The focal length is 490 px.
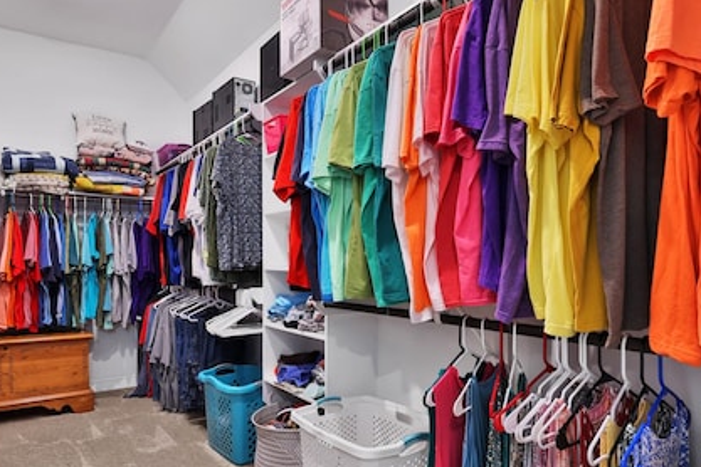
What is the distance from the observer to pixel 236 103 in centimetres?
318

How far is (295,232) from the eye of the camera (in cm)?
201

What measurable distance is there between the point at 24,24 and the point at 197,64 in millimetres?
1313

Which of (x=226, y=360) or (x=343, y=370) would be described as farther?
(x=226, y=360)

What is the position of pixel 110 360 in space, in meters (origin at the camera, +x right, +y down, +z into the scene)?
(-2.10, 1.11, 4.08)

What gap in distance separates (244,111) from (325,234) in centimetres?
164

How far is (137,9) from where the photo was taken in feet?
11.9

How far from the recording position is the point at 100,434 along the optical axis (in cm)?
293

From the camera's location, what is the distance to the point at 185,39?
12.7 ft

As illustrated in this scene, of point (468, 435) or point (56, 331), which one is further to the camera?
point (56, 331)

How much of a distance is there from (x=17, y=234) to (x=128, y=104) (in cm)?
150

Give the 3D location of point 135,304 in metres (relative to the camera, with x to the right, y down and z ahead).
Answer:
(-1.81, 0.61, 3.99)

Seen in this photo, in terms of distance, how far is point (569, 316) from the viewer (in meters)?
1.06

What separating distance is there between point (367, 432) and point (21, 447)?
2164mm

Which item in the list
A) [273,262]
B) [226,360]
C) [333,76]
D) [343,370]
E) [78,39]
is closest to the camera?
[333,76]

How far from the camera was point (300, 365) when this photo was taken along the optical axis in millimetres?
2383

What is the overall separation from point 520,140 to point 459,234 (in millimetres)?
279

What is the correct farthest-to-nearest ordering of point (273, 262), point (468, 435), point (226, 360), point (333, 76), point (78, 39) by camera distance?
point (78, 39) → point (226, 360) → point (273, 262) → point (333, 76) → point (468, 435)

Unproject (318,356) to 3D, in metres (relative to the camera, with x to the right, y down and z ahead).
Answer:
(-0.17, 0.64, 2.48)

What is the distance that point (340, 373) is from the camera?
6.89ft

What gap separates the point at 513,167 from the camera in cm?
122

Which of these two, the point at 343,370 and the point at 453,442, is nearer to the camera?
the point at 453,442

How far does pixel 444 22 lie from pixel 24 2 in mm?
3427
